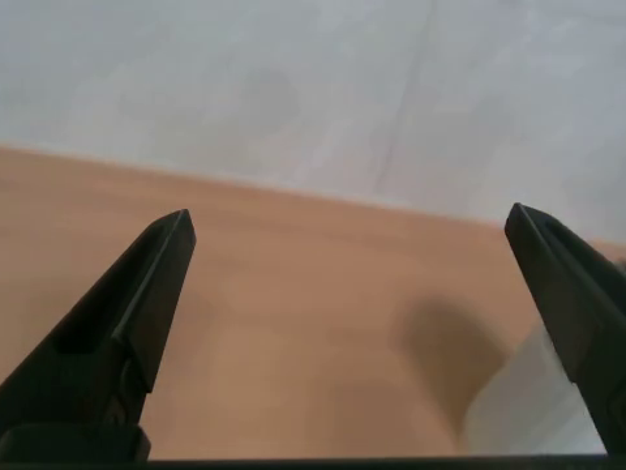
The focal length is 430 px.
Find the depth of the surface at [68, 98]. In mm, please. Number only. 783
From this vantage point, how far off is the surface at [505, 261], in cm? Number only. 82.5
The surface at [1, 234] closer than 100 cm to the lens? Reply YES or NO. YES
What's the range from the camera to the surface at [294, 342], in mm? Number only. 574
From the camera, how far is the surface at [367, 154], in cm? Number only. 84.7
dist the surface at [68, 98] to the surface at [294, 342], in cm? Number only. 61.5
